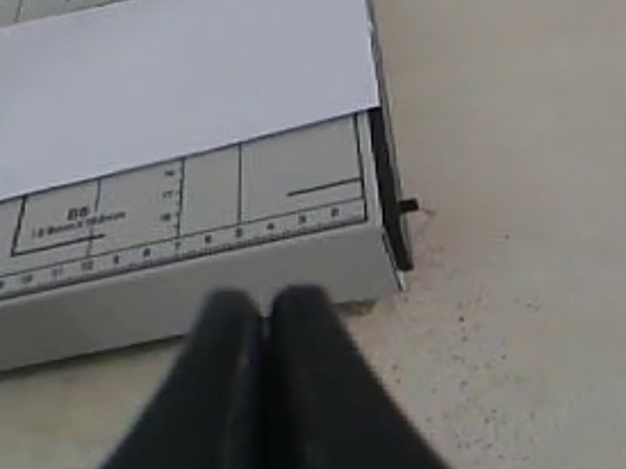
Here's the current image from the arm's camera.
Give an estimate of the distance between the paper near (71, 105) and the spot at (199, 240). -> From the paper near (71, 105) to the spot at (199, 240) it is 95mm.
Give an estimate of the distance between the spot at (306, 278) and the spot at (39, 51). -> From the spot at (306, 278) to the spot at (39, 51) it is 165mm.
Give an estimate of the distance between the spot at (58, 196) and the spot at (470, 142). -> From the spot at (58, 196) to the spot at (470, 142) it is 144mm.
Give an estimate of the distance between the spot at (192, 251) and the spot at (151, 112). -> From the spot at (192, 251) to the spot at (151, 112) it is 71mm.
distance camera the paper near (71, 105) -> By my estimate, the paper near (71, 105) is 409mm from the camera.
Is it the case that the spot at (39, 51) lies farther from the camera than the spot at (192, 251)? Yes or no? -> Yes.
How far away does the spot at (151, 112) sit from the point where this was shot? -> Relative to the camera, the spot at (151, 112) sits at a depth of 393mm.
